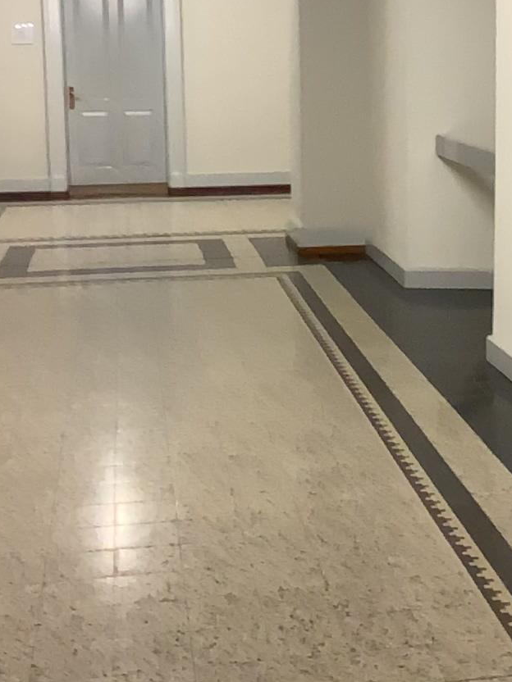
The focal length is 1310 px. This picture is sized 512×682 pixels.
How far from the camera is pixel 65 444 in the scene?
5096 mm

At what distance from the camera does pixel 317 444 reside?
5026 millimetres

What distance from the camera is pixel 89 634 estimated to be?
3.57 metres

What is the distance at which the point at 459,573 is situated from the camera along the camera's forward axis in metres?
3.88

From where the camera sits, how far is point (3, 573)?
13.1 ft

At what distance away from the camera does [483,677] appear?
3.26 m
